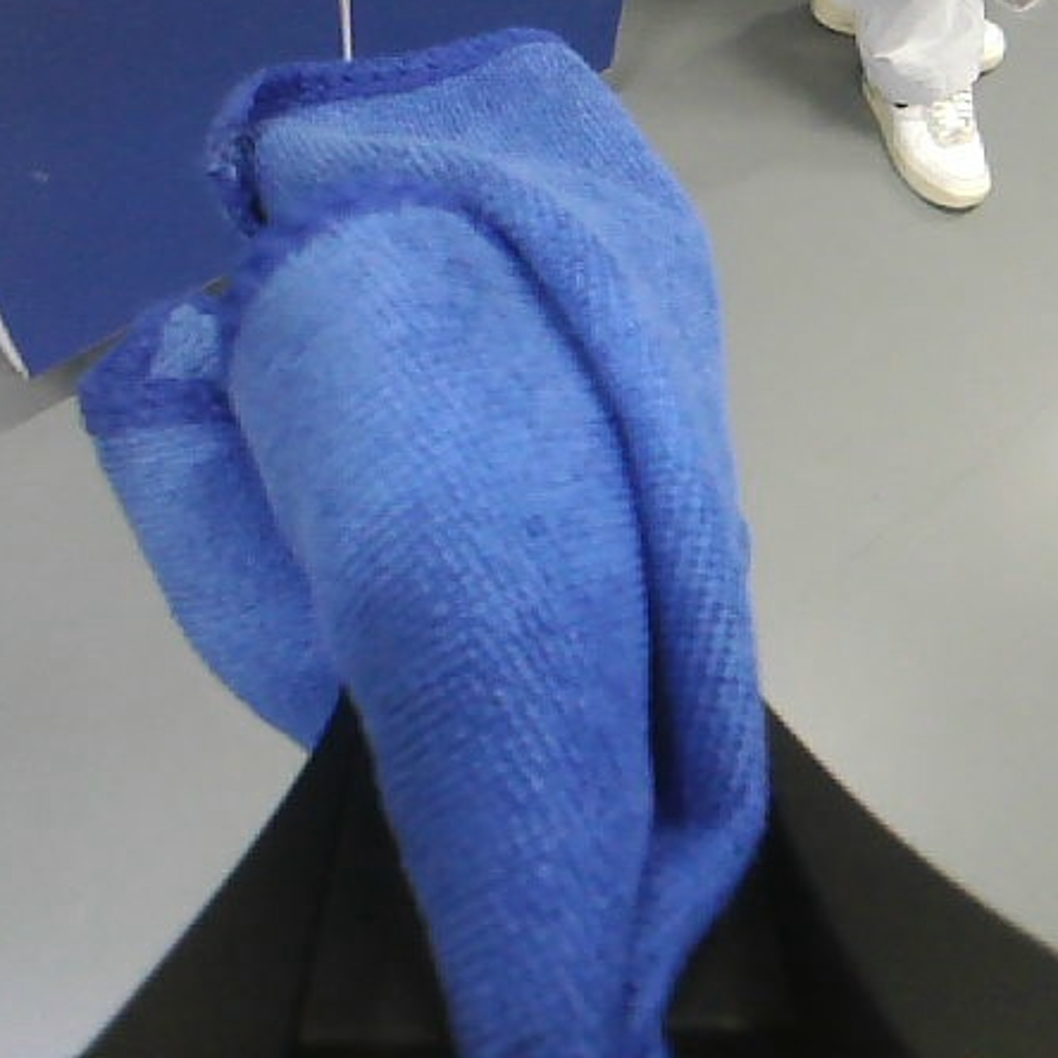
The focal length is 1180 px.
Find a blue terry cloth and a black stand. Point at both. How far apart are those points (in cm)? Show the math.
Blue terry cloth: pixel (420, 473), depth ≈ 9.6 cm
Black stand: pixel (303, 961), depth ≈ 7.7 cm
Gap across the image ≈ 3.2 cm
Depth gap = 9.6 - 7.7 = 1.9 cm
Total distance = sqrt(gap across the image^2 + depth gap^2) = sqrt(3.2^2 + 1.9^2) = 3.7 cm
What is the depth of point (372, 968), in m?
0.08
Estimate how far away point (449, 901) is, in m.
0.08
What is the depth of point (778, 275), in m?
1.47
